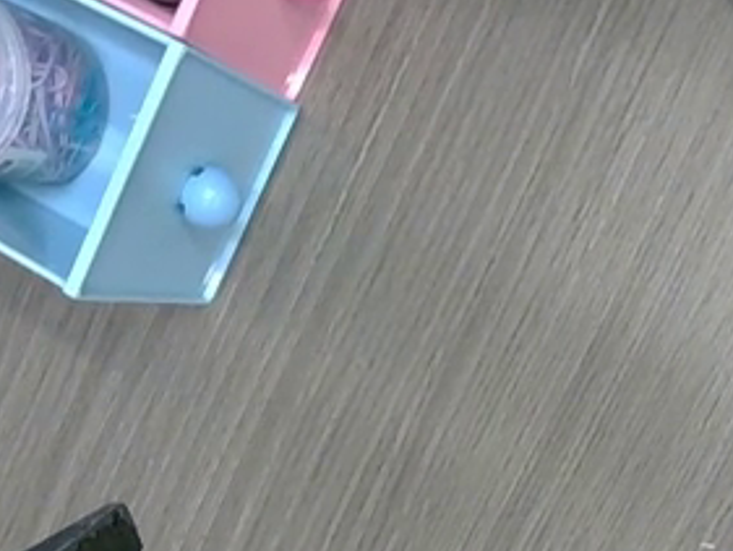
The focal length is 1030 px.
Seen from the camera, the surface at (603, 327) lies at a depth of 31 cm.
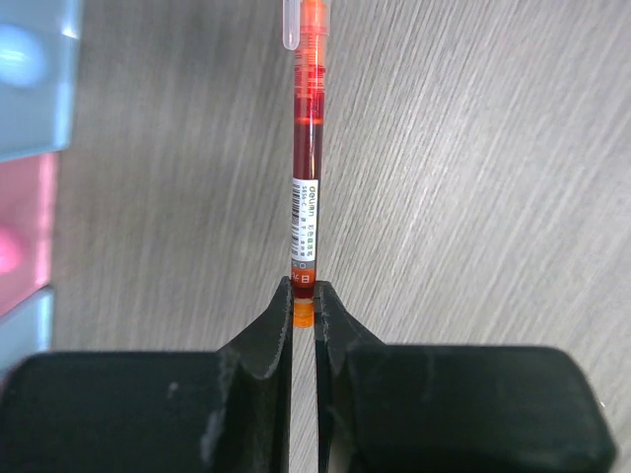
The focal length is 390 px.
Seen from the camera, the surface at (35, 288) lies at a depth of 18 cm.
